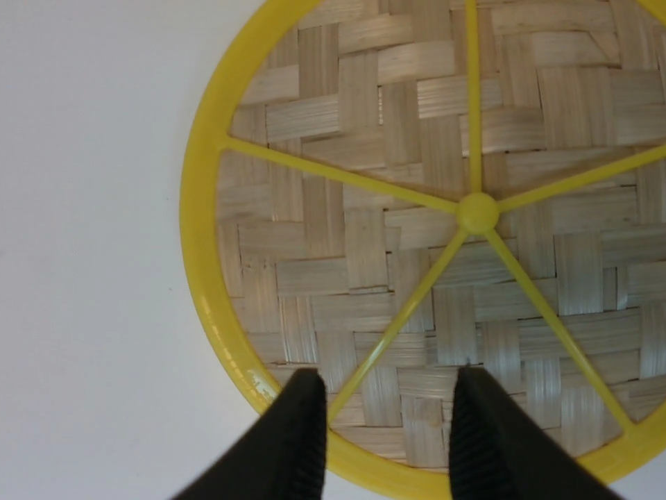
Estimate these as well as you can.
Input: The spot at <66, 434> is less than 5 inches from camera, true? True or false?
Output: false
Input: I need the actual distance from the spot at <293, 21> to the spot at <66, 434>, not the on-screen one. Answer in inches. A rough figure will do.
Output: approx. 7 inches
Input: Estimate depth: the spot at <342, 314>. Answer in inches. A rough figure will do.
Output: approx. 9 inches
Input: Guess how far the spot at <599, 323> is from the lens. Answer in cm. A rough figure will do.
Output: approx. 21 centimetres
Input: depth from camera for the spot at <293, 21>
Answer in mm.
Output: approx. 236 millimetres
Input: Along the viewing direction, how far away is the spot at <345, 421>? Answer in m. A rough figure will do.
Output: approx. 0.23 metres
